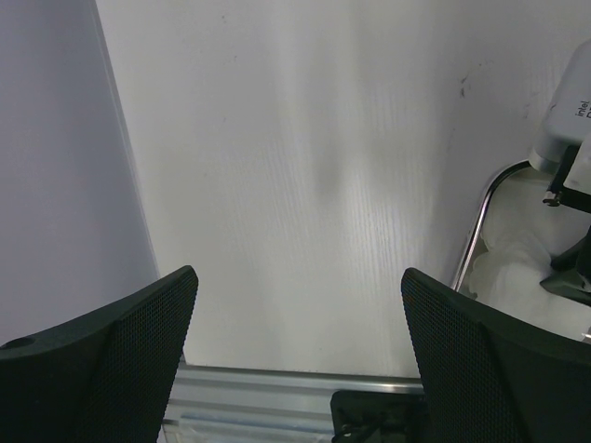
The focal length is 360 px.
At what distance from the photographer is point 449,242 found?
0.278 meters

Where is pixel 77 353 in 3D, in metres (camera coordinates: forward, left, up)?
(0.071, 0.043, -0.026)

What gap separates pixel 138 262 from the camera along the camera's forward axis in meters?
0.379

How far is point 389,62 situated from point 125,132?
0.243 meters

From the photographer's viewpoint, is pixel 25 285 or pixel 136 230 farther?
pixel 136 230

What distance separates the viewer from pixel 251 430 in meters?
0.388

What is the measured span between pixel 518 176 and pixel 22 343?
257 millimetres

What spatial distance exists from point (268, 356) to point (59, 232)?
22.5cm

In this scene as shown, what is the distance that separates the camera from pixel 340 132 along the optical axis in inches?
11.08

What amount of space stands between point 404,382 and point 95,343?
30.6 centimetres

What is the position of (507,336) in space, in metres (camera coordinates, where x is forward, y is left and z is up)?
(0.077, -0.046, -0.025)

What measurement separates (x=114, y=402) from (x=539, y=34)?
293 millimetres

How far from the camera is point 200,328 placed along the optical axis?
37.6cm

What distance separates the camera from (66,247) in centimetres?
32.9

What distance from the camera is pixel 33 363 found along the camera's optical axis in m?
0.060

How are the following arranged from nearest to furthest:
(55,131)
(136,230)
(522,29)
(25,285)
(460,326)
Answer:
(460,326) < (522,29) < (25,285) < (55,131) < (136,230)

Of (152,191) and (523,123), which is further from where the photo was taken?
(152,191)

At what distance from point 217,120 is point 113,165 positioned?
0.124 metres

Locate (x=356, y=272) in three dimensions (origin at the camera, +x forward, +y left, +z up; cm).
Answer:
(30.8, -5.2, -4.3)

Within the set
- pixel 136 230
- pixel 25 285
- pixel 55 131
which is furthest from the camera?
pixel 136 230

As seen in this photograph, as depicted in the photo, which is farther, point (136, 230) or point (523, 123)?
point (136, 230)

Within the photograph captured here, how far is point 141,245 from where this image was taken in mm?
371

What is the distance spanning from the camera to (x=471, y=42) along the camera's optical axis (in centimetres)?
24.0
